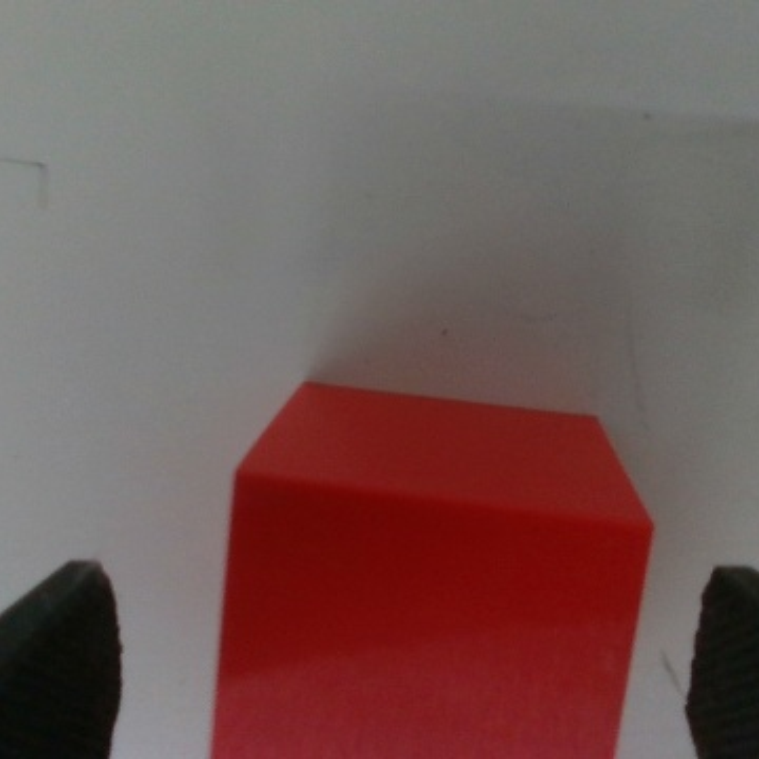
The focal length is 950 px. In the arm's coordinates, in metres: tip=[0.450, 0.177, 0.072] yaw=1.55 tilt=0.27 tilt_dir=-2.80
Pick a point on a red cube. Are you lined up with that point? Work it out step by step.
Red cube: at (431, 580)
Spot straight below the gripper: (399, 641)
Gap right in the image ≈ 0.004 m
Gap up in the image ≈ 0.011 m
Image right, in the arm's axes = (cos(yaw), sin(yaw)) = (cos(1.55), sin(1.55)) = (0.021, 1.000)
Image up, in the arm's axes = (-sin(yaw), cos(yaw)) = (-1.000, 0.021)
Move = gap right · image right + gap up · image up = 0.004 · (0.021, 1.000) + 0.011 · (-1.000, 0.021) = (-0.011, 0.004) m
Target = tip + move = (0.450, 0.177) + (-0.011, 0.004) = (0.439, 0.181) m
Distance to move = √((-0.011)² + 0.004²) = 0.012 m
Lined up (within 0.02 m)? 0.012 < 0.02, so yes
